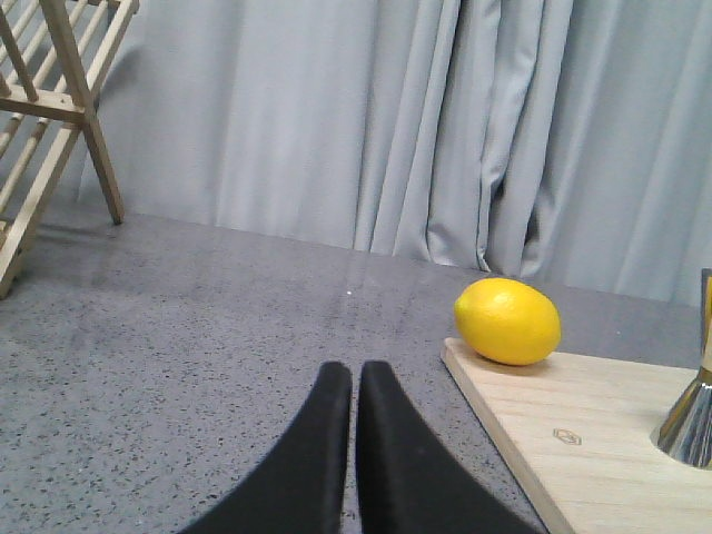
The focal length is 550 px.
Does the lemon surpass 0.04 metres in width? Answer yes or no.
Yes.

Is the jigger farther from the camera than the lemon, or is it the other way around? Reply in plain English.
The more distant is the lemon.

